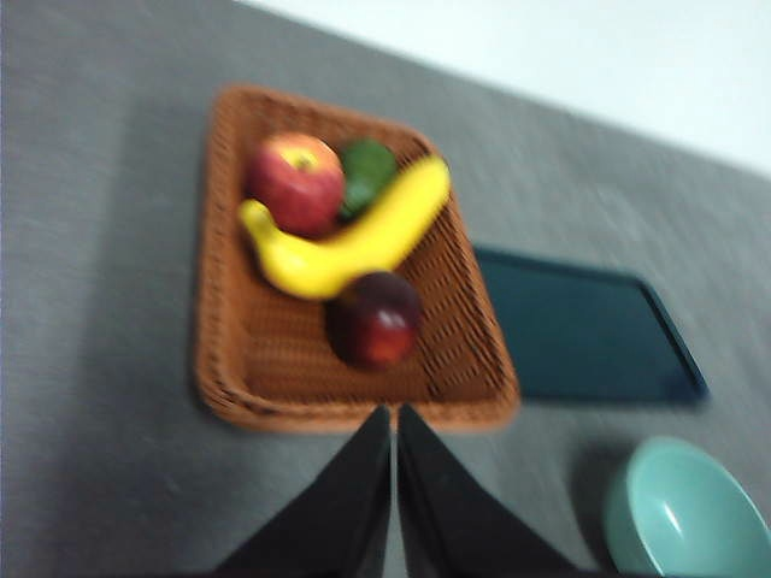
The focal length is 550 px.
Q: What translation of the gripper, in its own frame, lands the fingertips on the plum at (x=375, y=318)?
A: Left 1.3 cm, then down 6.3 cm, then forward 20.3 cm.
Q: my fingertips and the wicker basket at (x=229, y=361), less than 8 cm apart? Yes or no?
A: No.
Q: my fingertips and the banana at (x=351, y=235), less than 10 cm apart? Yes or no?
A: No.
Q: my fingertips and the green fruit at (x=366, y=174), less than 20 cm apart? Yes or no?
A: No.
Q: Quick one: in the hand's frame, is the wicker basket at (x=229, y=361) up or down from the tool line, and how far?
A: Down 6.7 cm.
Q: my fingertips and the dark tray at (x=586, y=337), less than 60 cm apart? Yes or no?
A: Yes.
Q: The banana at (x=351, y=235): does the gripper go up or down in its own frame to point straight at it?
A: Down.
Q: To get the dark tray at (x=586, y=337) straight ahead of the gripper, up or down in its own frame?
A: Down.
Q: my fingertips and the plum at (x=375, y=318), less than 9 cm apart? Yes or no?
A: No.
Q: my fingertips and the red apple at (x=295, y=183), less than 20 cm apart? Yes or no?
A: No.
